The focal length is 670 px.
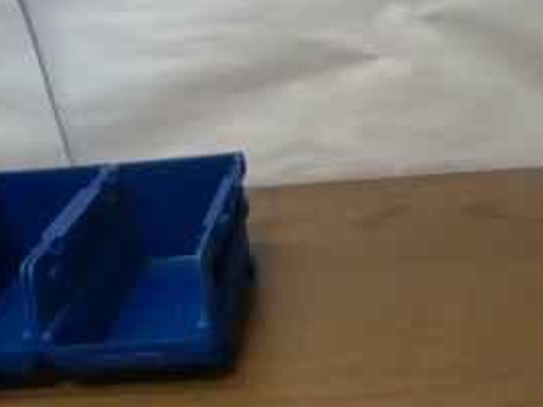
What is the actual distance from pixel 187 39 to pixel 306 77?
0.333 ft

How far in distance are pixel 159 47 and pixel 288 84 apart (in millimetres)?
109

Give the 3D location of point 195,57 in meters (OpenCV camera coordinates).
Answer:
(-0.060, -0.119, 0.571)

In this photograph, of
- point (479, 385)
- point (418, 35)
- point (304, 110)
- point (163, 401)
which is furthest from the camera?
point (304, 110)

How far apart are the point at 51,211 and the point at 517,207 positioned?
14.21 inches

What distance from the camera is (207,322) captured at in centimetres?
36.2

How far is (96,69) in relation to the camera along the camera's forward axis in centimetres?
58.7

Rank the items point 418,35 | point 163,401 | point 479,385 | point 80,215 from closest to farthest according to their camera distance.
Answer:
point 479,385 < point 163,401 < point 80,215 < point 418,35

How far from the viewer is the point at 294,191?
2.003 ft

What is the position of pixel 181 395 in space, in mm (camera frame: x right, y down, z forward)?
(-50, 109, 374)

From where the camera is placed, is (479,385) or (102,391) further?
(102,391)

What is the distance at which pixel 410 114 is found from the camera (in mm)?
566

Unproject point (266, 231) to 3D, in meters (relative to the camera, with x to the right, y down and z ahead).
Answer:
(-0.003, 0.024, 0.548)

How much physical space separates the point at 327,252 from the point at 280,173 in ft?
0.412

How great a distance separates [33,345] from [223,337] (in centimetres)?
10.4

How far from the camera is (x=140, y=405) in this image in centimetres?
37.2

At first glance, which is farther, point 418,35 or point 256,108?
point 256,108

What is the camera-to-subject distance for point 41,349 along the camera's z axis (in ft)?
1.236

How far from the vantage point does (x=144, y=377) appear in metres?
0.393

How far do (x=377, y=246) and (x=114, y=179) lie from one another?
19.6 cm

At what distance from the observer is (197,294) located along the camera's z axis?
1.537 ft

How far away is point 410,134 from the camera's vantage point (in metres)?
0.574

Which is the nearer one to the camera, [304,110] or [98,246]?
[98,246]
